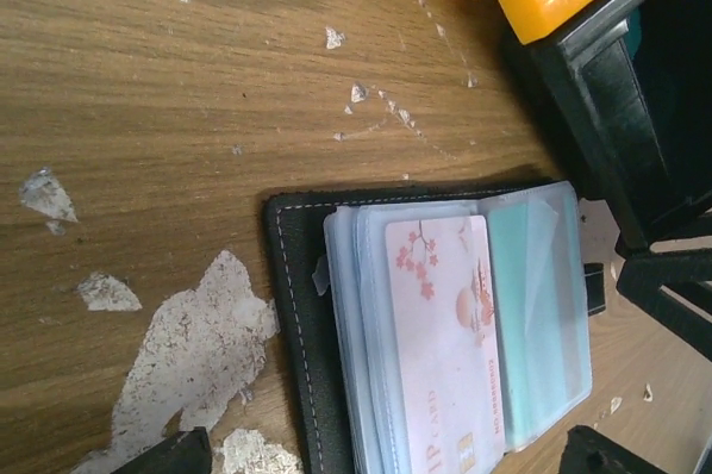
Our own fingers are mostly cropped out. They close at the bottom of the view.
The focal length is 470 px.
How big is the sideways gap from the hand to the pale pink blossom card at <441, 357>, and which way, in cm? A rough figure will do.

That's 2 cm right.

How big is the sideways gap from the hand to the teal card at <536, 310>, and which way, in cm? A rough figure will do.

That's 6 cm right.

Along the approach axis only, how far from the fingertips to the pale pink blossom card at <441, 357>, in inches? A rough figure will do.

Close to 2 in.

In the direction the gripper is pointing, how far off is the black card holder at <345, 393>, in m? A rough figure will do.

Looks like 0.03 m.

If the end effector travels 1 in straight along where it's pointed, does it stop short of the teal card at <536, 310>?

Yes

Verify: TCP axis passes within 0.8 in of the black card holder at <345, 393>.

Yes

